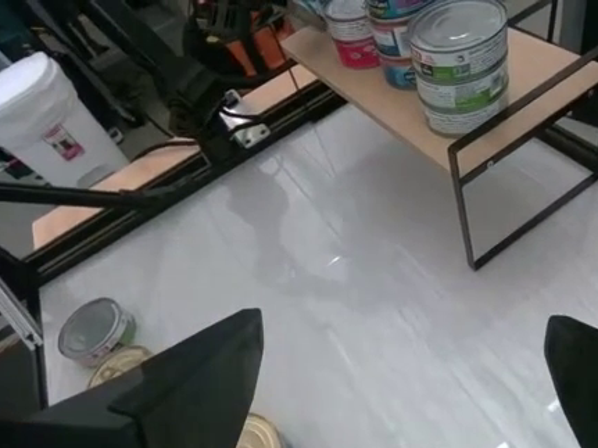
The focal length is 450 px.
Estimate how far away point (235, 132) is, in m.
0.731
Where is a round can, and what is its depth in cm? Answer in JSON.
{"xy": [97, 330], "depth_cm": 56.6}
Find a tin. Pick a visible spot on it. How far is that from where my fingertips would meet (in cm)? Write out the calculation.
Where the fingertips would meet: pixel (409, 328), depth ≈ 10.9 cm
Tin: pixel (125, 354), depth ≈ 51.9 cm
Ahead = object depth - fingertip depth = 51.9 - 10.9 = 41.0 cm
Right of the fingertips ≈ -29.0 cm
Down from the fingertips ≈ 10.1 cm
Total distance = √(ahead² + right² + down²) = √(41.0² + (-29.0)² + 10.1²) = 51.2 cm
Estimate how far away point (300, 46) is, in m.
0.631
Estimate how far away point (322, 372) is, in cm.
49.2
